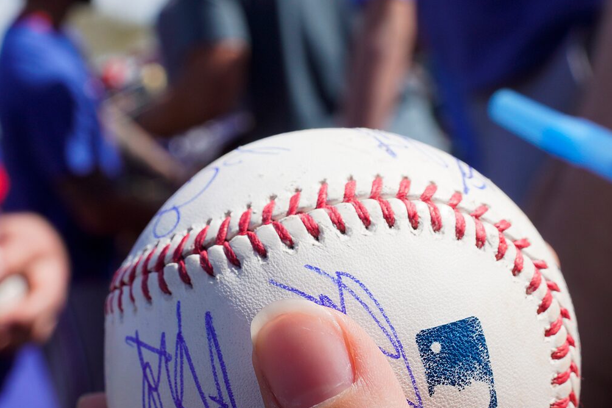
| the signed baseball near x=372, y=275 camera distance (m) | 0.176 |
